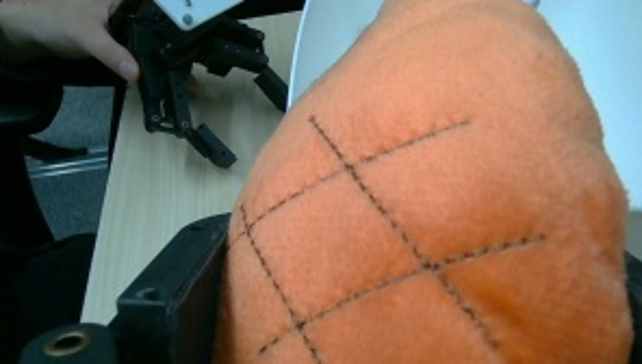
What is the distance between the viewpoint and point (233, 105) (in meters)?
0.458

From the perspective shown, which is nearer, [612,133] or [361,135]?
[361,135]

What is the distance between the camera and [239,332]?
72 mm

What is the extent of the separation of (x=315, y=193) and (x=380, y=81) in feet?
0.061

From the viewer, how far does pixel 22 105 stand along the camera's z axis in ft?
1.444

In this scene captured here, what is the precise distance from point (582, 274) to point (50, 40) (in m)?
0.443

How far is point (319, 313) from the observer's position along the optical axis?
0.204 ft

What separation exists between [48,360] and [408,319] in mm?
47

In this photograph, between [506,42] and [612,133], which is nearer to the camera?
[506,42]

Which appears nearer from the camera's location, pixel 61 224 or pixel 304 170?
pixel 304 170

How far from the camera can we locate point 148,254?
1.146ft

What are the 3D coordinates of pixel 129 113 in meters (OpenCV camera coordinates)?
(-0.184, -0.065, 0.462)

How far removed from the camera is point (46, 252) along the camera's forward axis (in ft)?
1.489

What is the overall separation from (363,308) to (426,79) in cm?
3.2

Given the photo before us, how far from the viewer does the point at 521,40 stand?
67 millimetres

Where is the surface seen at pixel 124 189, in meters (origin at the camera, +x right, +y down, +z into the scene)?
(-0.162, 0.007, 0.397)

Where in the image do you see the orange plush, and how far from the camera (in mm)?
[421,232], 58 mm

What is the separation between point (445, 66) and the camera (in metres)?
0.065
